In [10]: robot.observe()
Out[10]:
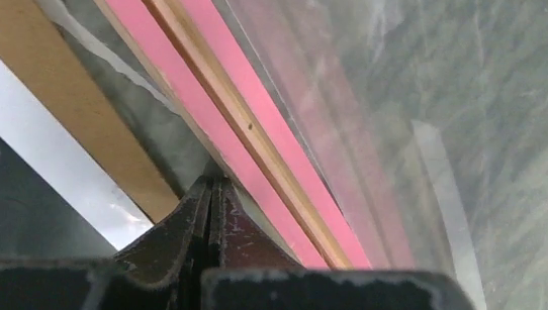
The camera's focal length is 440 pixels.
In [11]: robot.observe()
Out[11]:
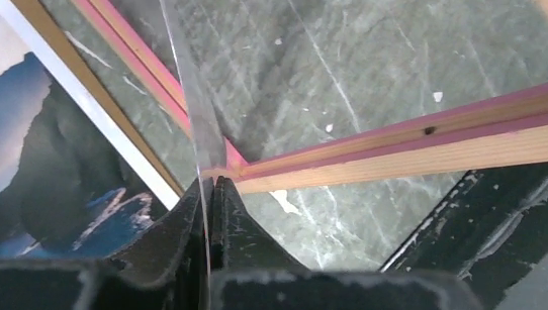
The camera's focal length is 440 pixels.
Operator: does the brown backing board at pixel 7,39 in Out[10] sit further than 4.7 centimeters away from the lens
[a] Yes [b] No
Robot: a
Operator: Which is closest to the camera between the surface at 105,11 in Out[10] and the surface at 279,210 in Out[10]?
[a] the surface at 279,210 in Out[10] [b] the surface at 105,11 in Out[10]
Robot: b
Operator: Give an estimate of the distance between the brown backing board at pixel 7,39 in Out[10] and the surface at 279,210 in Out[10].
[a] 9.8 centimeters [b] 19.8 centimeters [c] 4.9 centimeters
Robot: a
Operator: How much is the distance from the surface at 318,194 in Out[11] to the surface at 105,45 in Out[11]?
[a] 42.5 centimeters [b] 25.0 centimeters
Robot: b
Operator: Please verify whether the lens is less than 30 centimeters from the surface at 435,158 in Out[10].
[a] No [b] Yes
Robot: b
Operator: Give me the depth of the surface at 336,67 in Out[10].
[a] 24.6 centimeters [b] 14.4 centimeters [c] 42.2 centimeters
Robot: b
